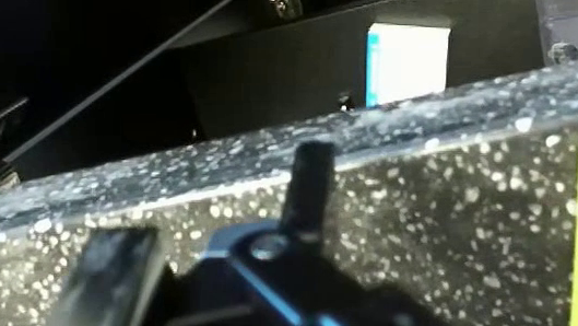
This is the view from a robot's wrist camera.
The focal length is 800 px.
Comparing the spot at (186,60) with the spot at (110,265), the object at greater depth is the spot at (186,60).
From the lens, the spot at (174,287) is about 10 cm away.
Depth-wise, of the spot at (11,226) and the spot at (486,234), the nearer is the spot at (486,234).
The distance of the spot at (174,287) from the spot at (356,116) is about 11 cm.
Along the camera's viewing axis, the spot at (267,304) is 12 cm out.
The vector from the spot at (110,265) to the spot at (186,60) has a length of 53 cm.
